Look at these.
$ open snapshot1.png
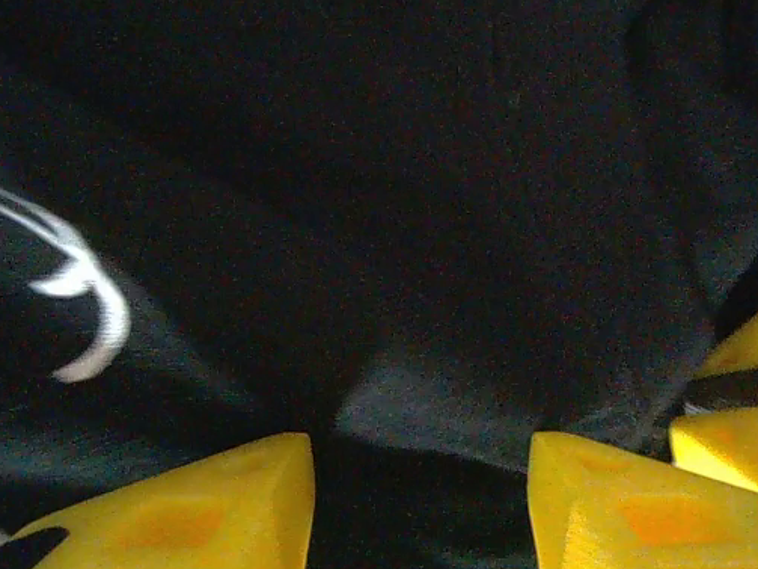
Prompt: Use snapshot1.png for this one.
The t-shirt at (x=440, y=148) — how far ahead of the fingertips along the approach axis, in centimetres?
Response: 2.2

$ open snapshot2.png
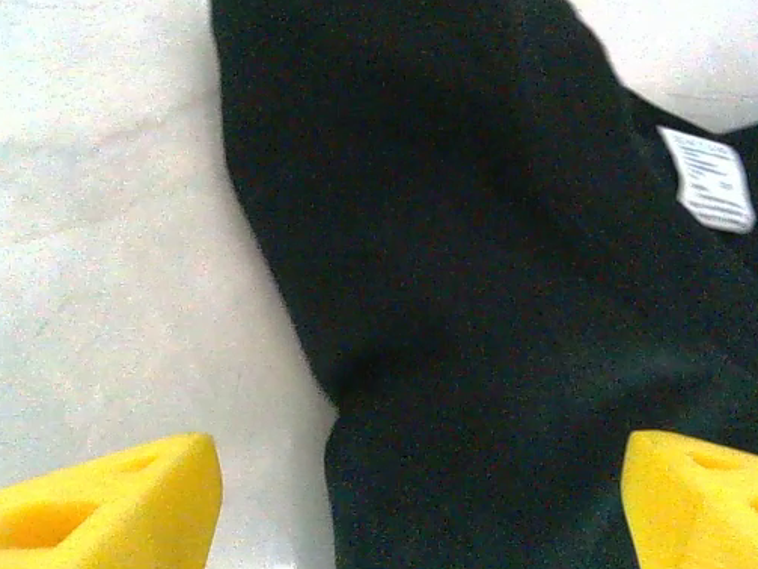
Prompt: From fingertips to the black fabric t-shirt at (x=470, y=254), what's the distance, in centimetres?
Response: 5.7

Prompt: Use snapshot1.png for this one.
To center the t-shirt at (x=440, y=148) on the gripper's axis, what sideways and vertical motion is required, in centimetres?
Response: 0.3 right / 4.4 up

